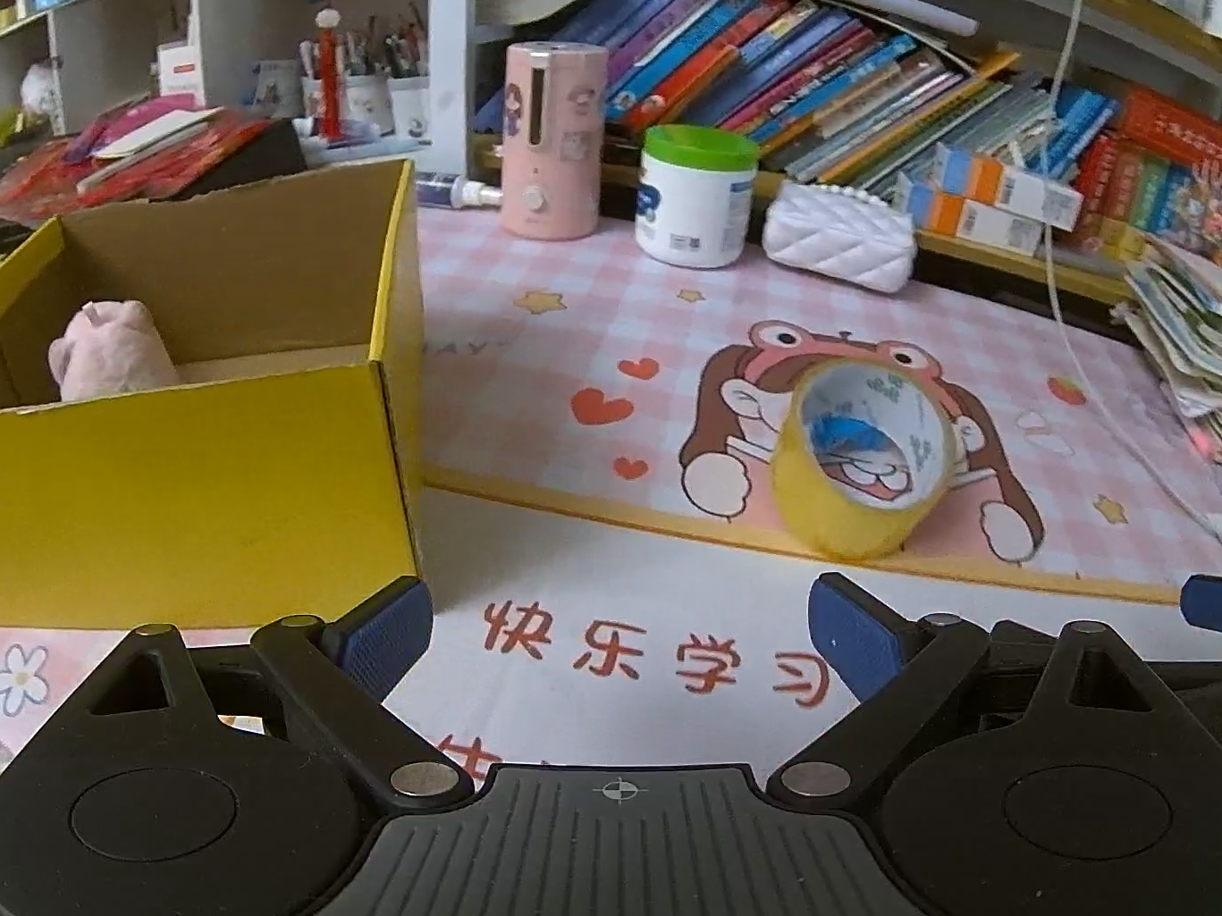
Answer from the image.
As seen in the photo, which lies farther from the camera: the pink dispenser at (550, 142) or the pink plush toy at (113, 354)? The farther one is the pink dispenser.
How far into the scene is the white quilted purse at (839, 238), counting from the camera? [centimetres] I'd say 49.2 cm.
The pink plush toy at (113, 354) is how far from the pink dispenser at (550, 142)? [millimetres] Around 368 mm, point to point.
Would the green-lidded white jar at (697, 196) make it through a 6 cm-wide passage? No
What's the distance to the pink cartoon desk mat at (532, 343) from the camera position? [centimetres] Its depth is about 41.3 cm.
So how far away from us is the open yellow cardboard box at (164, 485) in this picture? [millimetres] Estimated at 174 mm.
